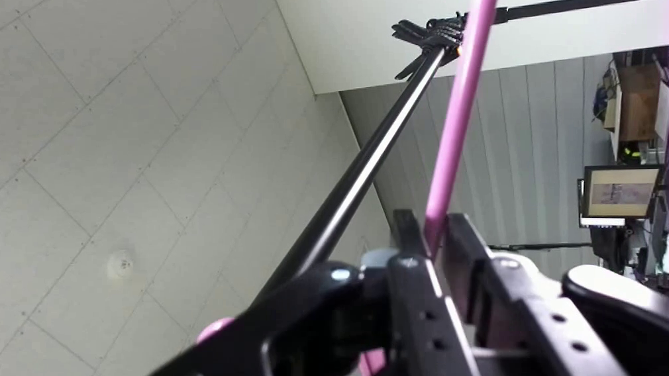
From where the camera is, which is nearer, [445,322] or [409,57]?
[445,322]

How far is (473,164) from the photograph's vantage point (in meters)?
3.706

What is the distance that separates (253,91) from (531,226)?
2663 mm

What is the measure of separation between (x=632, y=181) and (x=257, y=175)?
192.9 cm

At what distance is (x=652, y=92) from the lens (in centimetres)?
257.2

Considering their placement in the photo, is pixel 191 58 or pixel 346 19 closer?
pixel 191 58

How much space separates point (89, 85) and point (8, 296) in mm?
693

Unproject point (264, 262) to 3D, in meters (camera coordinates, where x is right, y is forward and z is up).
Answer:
(-0.356, 2.486, -0.381)

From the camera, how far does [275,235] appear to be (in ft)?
8.506

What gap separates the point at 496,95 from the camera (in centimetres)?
322.7

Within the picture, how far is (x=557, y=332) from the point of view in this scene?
3.64 inches

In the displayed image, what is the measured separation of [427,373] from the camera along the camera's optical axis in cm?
7.9

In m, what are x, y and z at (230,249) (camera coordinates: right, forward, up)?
(-0.476, 2.240, -0.282)

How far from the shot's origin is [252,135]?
2450mm

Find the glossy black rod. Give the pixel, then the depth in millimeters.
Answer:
(356,175), 367 millimeters

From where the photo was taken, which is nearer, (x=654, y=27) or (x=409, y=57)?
(x=654, y=27)

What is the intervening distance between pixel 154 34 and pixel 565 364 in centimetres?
203.8

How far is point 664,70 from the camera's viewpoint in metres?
2.471
